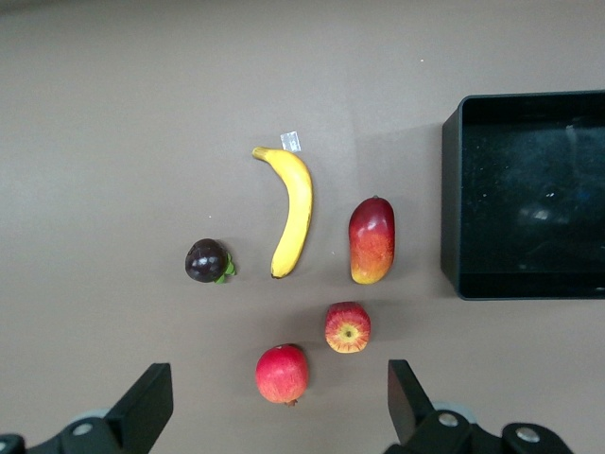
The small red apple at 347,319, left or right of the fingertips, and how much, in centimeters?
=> Right 6.6 centimeters
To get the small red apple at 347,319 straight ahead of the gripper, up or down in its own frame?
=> Down
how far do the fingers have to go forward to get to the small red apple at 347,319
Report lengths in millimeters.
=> 324 millimeters
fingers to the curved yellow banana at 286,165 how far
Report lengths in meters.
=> 0.374 meters
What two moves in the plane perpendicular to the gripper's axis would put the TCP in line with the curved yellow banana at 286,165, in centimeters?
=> Left 1.6 centimeters, up 12.3 centimeters
